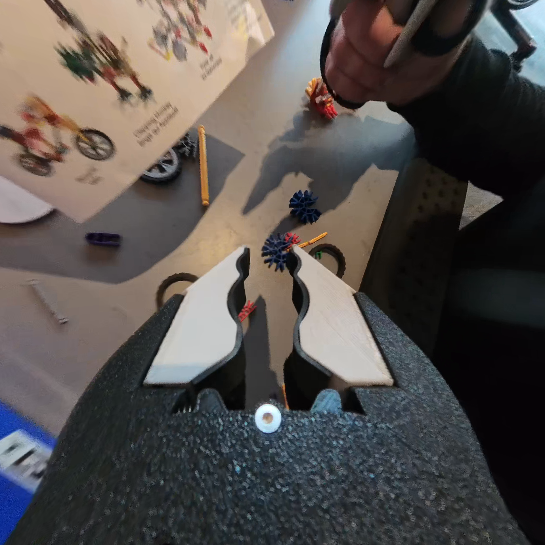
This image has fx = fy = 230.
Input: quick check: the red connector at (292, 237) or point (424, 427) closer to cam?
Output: point (424, 427)
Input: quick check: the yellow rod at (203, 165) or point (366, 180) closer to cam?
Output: the yellow rod at (203, 165)
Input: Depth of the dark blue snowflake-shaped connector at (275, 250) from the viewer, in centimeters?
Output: 23.2 cm
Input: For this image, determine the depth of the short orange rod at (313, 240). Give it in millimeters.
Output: 248 mm
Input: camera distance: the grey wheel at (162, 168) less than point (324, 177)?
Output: yes
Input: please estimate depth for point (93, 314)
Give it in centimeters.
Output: 18.2 cm
